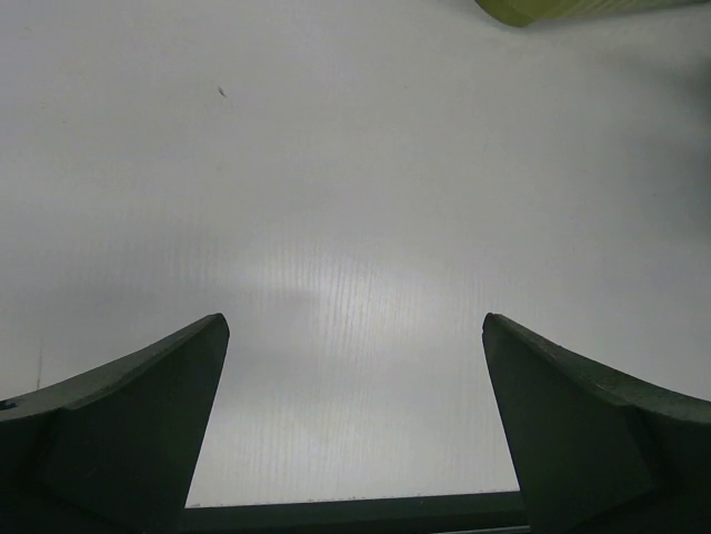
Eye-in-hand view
Which one is closer up, the surface at <647, 278> or the surface at <266, 366>?
the surface at <266, 366>
Which one is closer up, the surface at <642, 102> or the surface at <332, 161>?
the surface at <332, 161>
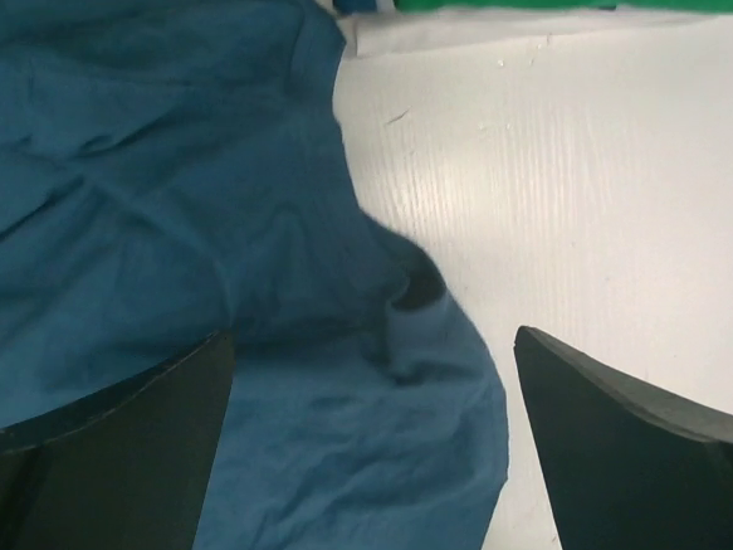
Which one is closer up, the surface at <196, 11> or the surface at <557, 443>?
the surface at <557, 443>
